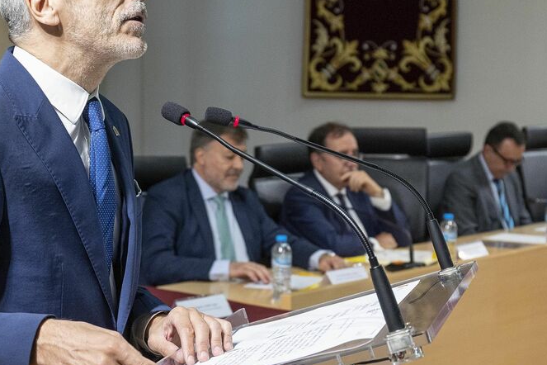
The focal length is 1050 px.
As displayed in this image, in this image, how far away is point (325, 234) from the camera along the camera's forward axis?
14.7 ft

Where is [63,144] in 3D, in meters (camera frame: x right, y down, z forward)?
(-0.24, -0.04, 1.19)

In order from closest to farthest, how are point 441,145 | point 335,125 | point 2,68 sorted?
1. point 2,68
2. point 335,125
3. point 441,145

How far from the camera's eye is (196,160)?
4036 mm

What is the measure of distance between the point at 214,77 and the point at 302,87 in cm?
89

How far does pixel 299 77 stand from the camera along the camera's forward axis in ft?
27.1

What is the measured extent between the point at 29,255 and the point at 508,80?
6573mm

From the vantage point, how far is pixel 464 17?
7549 millimetres

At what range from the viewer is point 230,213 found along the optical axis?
13.7ft

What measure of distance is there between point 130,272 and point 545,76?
6389 millimetres

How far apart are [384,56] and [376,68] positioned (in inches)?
4.0

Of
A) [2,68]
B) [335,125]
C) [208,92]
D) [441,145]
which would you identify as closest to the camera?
[2,68]

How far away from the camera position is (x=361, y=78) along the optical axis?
789cm

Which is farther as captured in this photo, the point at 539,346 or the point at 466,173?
the point at 466,173

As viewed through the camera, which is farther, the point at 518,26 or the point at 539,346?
the point at 518,26

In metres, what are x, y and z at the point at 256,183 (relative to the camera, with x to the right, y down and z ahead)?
(-0.08, 0.01, 4.91)

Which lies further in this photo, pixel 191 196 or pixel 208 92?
pixel 208 92

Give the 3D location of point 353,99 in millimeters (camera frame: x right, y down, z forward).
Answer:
(602, -625, 7990)

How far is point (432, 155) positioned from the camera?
5.87 meters

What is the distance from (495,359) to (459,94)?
417cm

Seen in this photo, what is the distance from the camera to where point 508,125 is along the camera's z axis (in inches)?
205

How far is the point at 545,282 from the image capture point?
12.8 ft

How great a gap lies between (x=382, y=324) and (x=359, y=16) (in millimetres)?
6967
